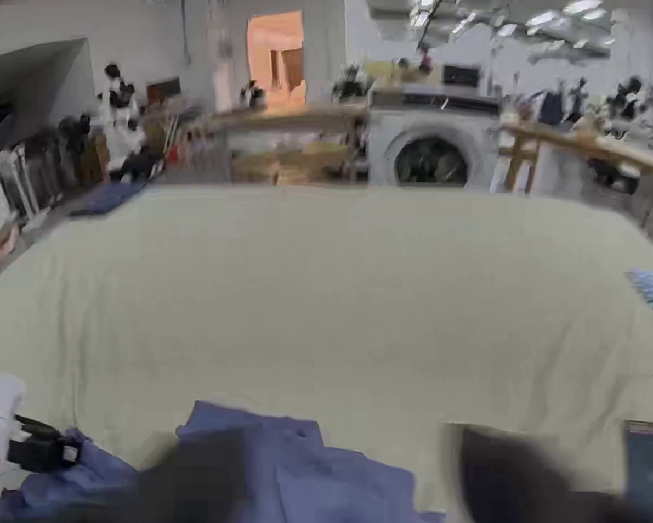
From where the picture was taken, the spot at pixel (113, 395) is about 33.9cm away.
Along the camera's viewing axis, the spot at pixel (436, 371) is 35.8cm out.
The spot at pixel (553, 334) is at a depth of 37.9cm.
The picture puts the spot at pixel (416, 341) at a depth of 40.2cm.
